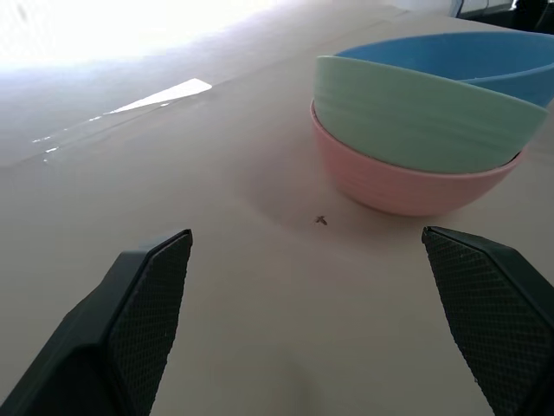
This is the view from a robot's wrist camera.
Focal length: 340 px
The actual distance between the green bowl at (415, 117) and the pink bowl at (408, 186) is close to 0.040 meters.
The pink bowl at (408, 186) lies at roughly 0.187 meters from the camera.
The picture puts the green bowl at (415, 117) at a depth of 0.163 meters.
